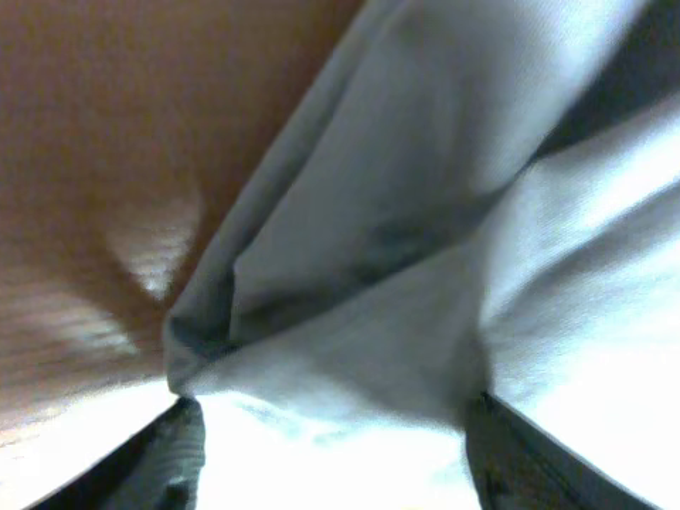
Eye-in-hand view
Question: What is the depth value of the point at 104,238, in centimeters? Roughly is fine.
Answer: Close to 9 cm.

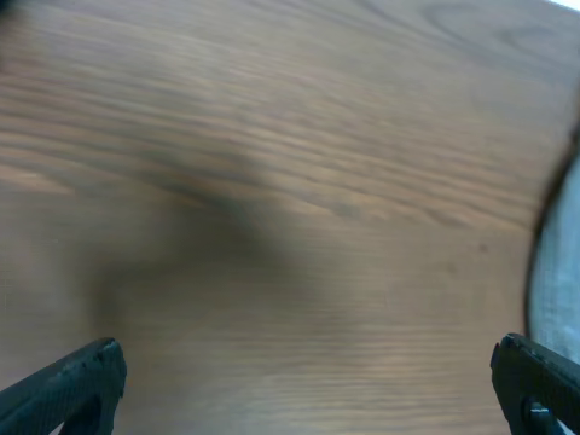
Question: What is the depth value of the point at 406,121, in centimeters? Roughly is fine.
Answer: Close to 33 cm.

